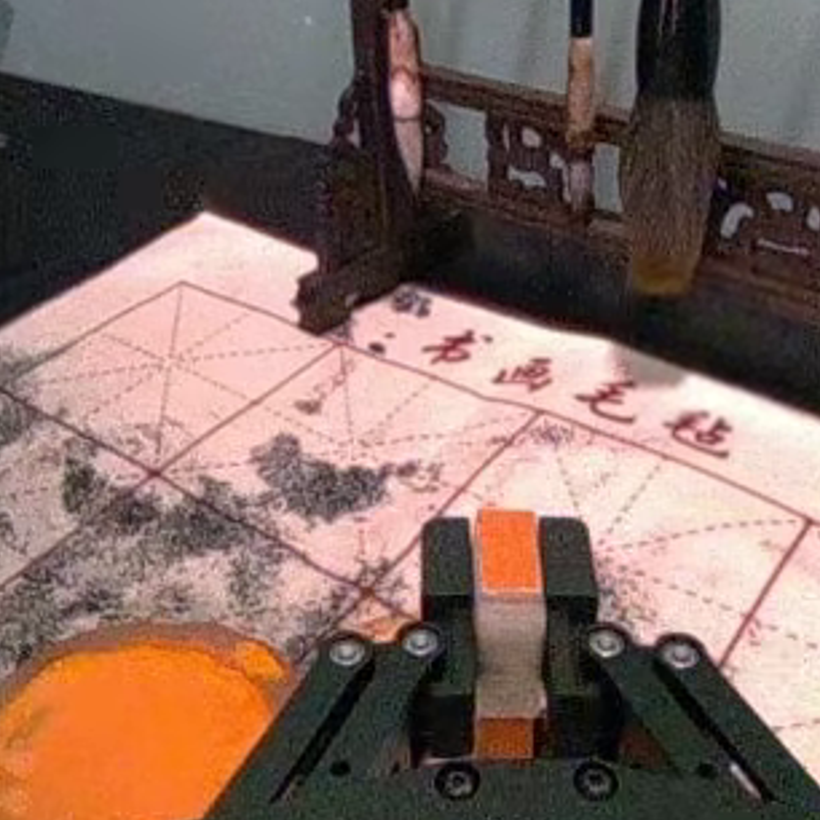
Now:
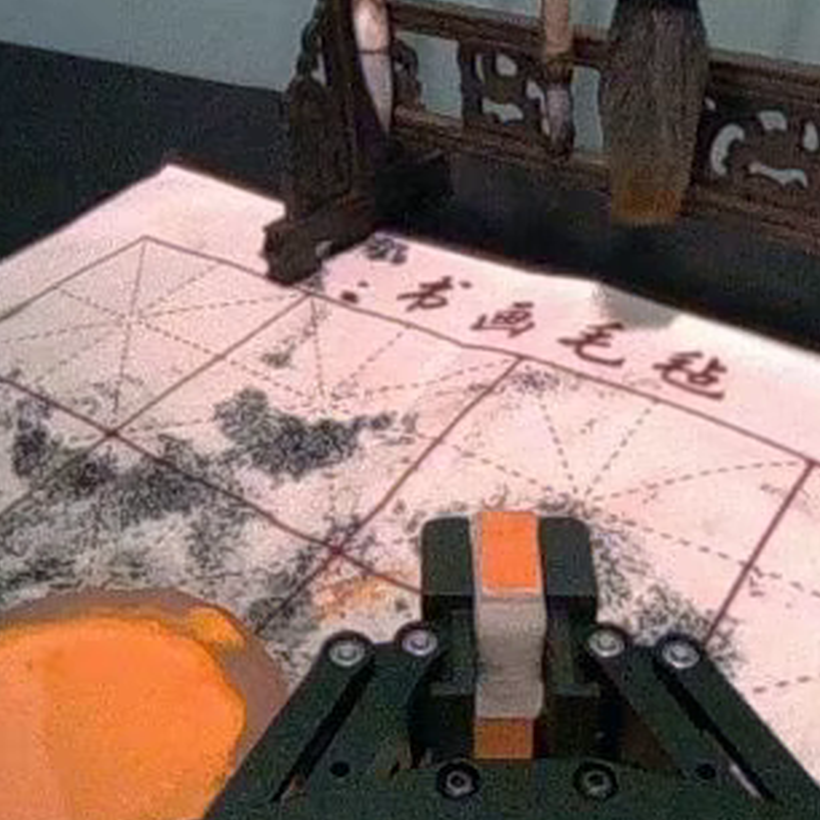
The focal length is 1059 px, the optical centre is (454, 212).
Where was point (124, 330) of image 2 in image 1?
[164, 373]
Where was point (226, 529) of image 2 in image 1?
[264, 568]
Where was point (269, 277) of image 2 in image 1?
[300, 326]
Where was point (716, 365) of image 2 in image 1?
[722, 425]
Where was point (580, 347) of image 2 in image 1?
[594, 403]
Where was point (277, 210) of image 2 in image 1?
[310, 262]
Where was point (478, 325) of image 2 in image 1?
[499, 379]
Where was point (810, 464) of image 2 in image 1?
[808, 523]
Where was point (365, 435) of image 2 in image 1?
[393, 482]
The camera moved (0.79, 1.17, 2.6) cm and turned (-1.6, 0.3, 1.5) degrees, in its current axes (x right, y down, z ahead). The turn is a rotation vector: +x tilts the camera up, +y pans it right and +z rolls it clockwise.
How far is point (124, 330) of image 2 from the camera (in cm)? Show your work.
In image 1: (164, 373)
Lens distortion: small
Without the rotation = (164, 373) rotated by (1.6, -0.3, -1.5) degrees = (163, 351)
Shift in x = 163 - 124 = 39 px
Pixels from centre = 163 - 454 = -291 px
Depth = (focal length · move right - pixels from centre · move ahead) / shift = (1059 · 0.79 - (-291) · 2.6) / 39 = (836.61 - (-756.6)) / 39 = 1593.21 / 39 = 40.9 cm
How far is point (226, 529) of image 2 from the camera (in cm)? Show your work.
In image 1: (264, 568)
Lens distortion: small
Without the rotation = (264, 568) rotated by (1.6, -0.3, -1.5) degrees = (269, 541)
Shift in x = 269 - 226 = 43 px
Pixels from centre = 269 - 454 = -185 px
Depth = (focal length · move right - pixels from centre · move ahead) / shift = (1059 · 0.79 - (-185) · 2.6) / 43 = (836.61 - (-481)) / 43 = 1317.61 / 43 = 30.6 cm
